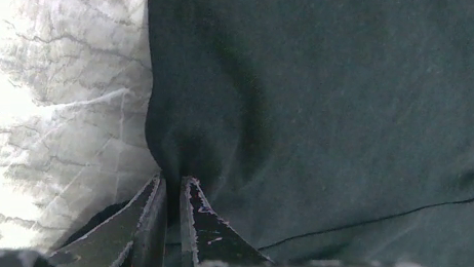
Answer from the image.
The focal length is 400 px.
Would the gripper have to move left or right to meet the black cloth at pixel (336, 27)?
right
If the end effector travels 24 mm straight along where it's pointed, does it stop short of the black cloth at pixel (336, 27)? (Y/N)
Y
